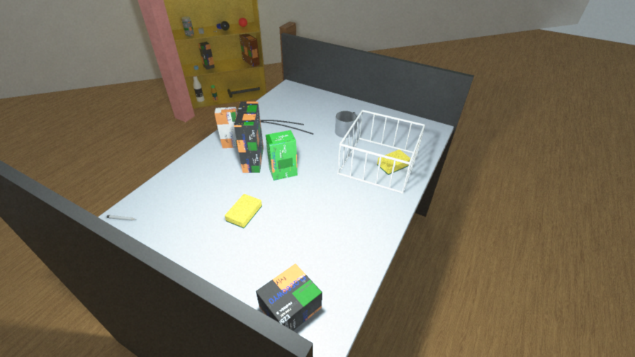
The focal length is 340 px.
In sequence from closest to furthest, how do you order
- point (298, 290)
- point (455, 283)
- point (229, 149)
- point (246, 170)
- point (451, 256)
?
1. point (298, 290)
2. point (246, 170)
3. point (229, 149)
4. point (455, 283)
5. point (451, 256)

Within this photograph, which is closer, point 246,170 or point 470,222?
point 246,170

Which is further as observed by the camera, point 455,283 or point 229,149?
point 455,283

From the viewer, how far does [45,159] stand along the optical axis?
2.292 metres

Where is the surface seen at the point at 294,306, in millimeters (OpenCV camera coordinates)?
(-55, 308, 823)

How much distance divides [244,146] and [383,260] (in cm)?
60.8

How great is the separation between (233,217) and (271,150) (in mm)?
259

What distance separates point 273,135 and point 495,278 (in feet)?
4.251

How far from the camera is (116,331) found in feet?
3.868

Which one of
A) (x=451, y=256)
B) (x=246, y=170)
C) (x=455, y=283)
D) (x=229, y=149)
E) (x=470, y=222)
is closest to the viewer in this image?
(x=246, y=170)

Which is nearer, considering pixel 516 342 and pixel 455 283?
pixel 516 342

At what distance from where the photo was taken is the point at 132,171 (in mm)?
2217

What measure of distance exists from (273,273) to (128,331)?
0.459 m

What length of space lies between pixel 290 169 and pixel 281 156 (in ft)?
0.245

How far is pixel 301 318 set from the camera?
2.799ft

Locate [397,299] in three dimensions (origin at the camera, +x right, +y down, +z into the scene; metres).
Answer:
(0.368, 0.562, 1.580)

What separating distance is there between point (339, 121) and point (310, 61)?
468 mm

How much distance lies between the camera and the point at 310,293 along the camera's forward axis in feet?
2.781

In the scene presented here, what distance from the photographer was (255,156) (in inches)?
49.00

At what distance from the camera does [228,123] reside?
1.329m

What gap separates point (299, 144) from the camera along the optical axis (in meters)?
1.434

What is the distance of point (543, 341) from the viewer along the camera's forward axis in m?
1.450

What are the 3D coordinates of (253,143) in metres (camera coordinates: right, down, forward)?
(-0.226, -0.123, 1.203)
